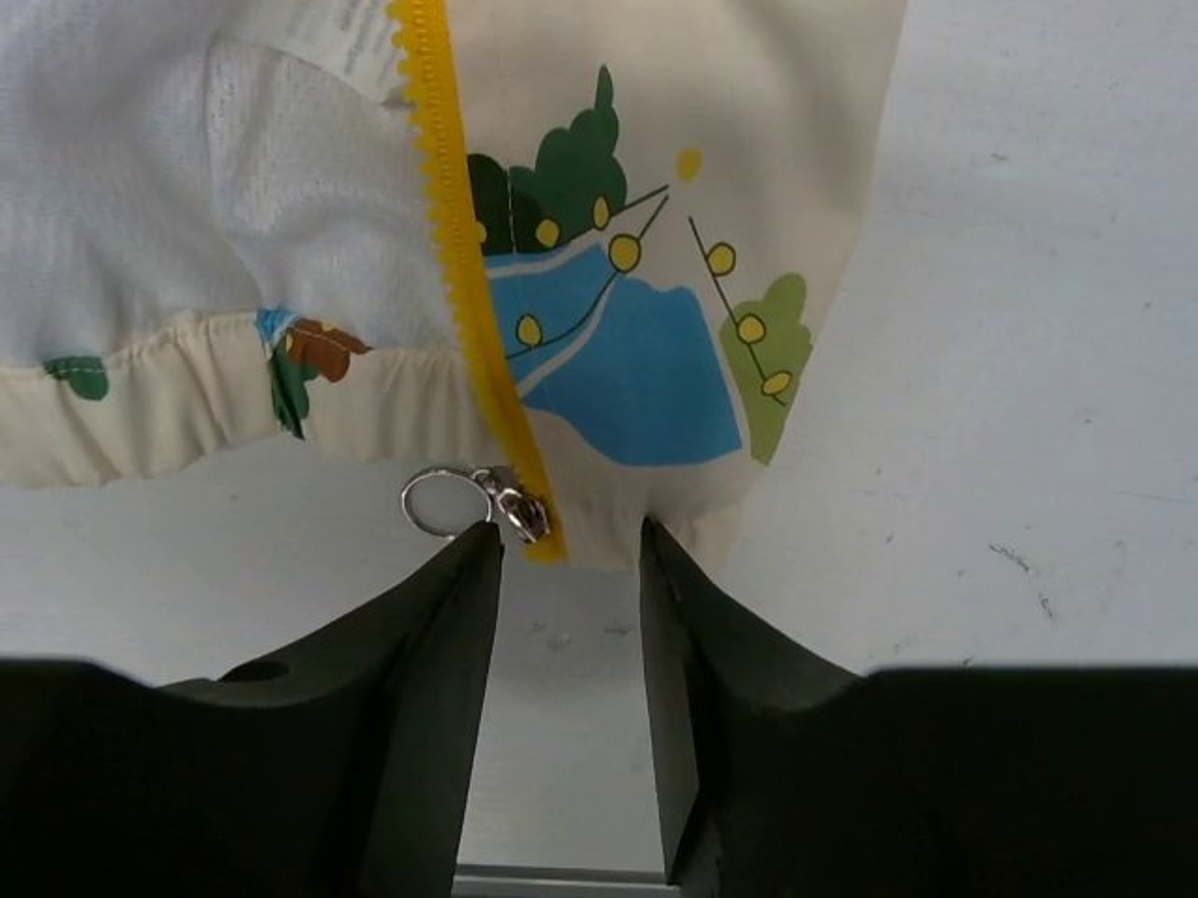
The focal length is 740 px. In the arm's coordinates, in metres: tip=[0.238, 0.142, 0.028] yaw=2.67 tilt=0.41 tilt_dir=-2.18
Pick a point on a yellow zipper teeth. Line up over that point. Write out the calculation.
Yellow zipper teeth: pixel (431, 79)
Spot straight below the gripper: (568, 530)
Offset right in the image ~ -0.019 m
Offset up in the image ~ 0.083 m
Image right, in the arm's axes = (cos(yaw), sin(yaw)) = (cos(2.67), sin(2.67)) = (-0.891, 0.454)
Image up, in the arm's axes = (-sin(yaw), cos(yaw)) = (-0.454, -0.891)
Move = offset right * image right + offset up * image up = -0.019 * (-0.891, 0.454) + 0.083 * (-0.454, -0.891) = (-0.021, -0.083) m
New position = tip + move = (0.238, 0.142) + (-0.021, -0.083) = (0.217, 0.059) m
Distance to move = sqrt((-0.021)**2 + (-0.083)**2) = 0.086 m
Lined up to begin with (within 0.02 m)? 0.086 >= 0.02, so no
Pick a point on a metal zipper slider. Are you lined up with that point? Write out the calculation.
Metal zipper slider: pixel (510, 504)
Spot straight below the gripper: (568, 530)
Offset right in the image ~ -0.013 m
Offset up in the image ~ -0.001 m
Image right, in the arm's axes = (cos(yaw), sin(yaw)) = (cos(2.67), sin(2.67)) = (-0.891, 0.454)
Image up, in the arm's axes = (-sin(yaw), cos(yaw)) = (-0.454, -0.891)
Move = offset right * image right + offset up * image up = -0.013 * (-0.891, 0.454) + (-0.001) * (-0.454, -0.891) = (0.012, -0.005) m
New position = tip + move = (0.238, 0.142) + (0.012, -0.005) = (0.250, 0.137) m
Distance to move = sqrt(0.012**2 + (-0.005)**2) = 0.013 m
Lined up (within 0.02 m)? 0.013 < 0.02, so yes
